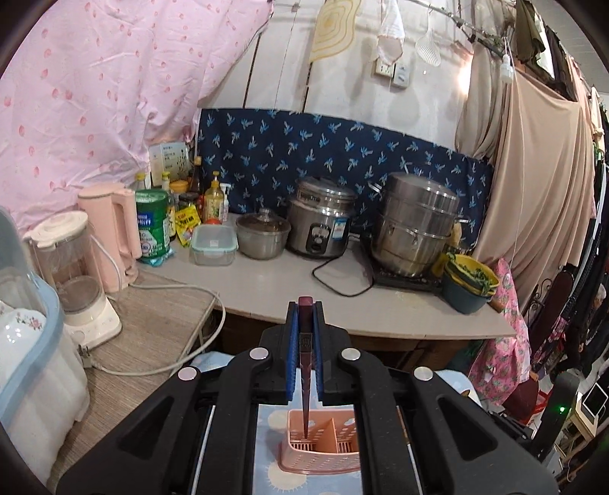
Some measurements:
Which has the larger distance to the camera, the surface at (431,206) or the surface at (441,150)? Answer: surface at (441,150)
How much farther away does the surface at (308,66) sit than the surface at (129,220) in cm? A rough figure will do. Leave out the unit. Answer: 48
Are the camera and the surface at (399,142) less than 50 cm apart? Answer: No.
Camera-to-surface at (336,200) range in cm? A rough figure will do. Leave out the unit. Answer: 76
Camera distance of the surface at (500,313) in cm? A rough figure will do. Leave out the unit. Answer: 70
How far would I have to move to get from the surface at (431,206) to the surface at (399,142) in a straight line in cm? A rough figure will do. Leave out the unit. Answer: 43
